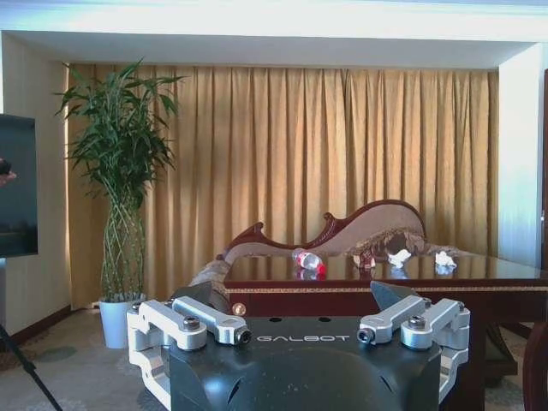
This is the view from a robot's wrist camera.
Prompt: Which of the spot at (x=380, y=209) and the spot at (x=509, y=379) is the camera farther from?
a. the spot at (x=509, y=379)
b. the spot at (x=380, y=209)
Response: b

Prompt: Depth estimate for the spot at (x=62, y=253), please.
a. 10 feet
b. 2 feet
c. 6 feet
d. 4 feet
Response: a

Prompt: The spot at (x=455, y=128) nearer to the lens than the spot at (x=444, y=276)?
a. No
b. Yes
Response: a

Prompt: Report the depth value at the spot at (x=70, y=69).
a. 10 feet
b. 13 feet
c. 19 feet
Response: a

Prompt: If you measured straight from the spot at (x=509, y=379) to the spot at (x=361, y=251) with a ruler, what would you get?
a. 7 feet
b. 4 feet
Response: b

